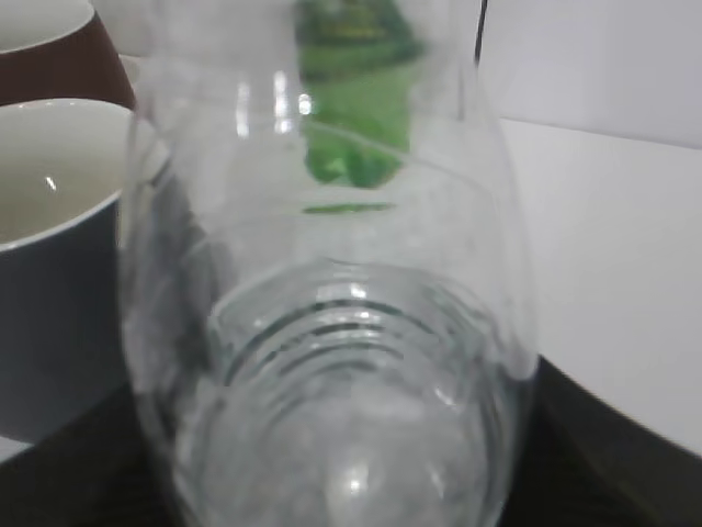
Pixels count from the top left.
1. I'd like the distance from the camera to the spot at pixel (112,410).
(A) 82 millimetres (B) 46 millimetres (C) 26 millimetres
(A)
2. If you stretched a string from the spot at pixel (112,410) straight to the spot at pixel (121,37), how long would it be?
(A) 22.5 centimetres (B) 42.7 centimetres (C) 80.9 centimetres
(B)
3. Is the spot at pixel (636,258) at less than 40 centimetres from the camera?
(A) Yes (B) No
(A)
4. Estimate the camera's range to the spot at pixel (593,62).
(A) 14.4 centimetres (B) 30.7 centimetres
(B)
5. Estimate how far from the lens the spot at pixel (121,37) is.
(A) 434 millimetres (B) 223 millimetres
(A)
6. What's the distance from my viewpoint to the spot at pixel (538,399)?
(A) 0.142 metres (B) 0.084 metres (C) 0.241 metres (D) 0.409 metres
(B)
